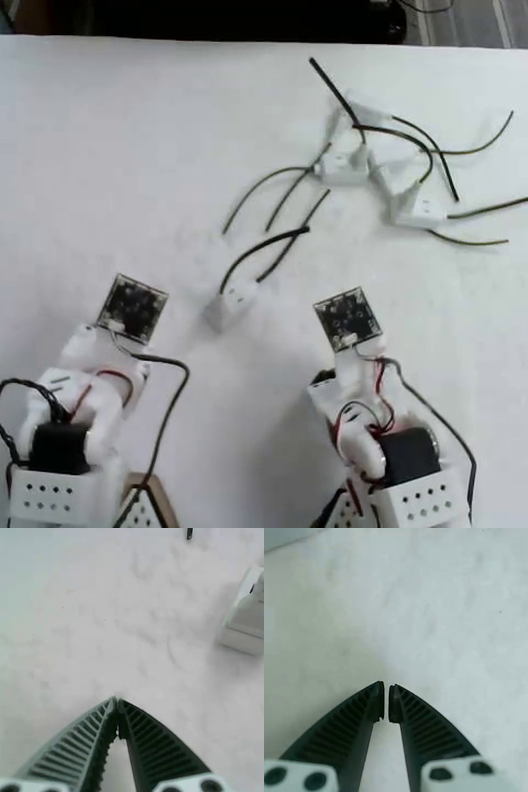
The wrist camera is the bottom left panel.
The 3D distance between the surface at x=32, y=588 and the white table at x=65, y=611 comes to 0.043 m.
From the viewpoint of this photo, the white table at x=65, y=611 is 0.198 m away.
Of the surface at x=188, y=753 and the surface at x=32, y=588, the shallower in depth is the surface at x=188, y=753.
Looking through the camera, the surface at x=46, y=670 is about 0.186 m away.
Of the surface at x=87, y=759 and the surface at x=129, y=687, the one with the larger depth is the surface at x=129, y=687.
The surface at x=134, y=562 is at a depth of 0.195 m.
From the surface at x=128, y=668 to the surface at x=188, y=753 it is 0.088 m.
